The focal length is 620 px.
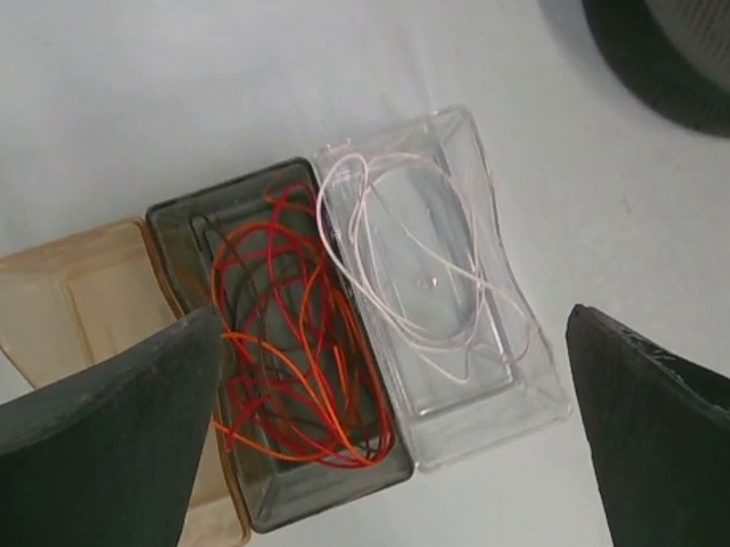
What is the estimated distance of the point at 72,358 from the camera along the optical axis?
32.7cm

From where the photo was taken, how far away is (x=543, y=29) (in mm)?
358

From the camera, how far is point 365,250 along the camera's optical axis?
0.356 meters

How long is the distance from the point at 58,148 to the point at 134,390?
0.296 m

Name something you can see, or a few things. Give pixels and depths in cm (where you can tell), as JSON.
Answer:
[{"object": "thin white thread-like cable", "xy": [474, 275]}, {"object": "amber tray", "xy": [62, 304], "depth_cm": 33.3}, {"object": "clear plastic tray", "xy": [452, 121]}, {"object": "smoky dark tray", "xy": [232, 188], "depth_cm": 29.7}]

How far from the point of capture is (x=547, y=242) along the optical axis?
36.0cm

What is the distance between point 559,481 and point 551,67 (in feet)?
0.800

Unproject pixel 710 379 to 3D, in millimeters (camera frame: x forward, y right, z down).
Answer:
(95, 55, 17)

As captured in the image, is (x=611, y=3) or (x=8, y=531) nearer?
(x=8, y=531)

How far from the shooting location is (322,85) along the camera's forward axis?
0.355m

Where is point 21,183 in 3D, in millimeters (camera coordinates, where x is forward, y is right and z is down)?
(352, -190, -50)

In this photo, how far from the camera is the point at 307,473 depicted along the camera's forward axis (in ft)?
1.004

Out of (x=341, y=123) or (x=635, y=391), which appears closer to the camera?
(x=635, y=391)

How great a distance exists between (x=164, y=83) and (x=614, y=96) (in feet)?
0.863

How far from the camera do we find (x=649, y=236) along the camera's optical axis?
36.1 cm

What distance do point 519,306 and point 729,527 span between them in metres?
0.288

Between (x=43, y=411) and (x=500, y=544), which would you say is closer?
(x=43, y=411)

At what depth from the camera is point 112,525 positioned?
0.316 ft
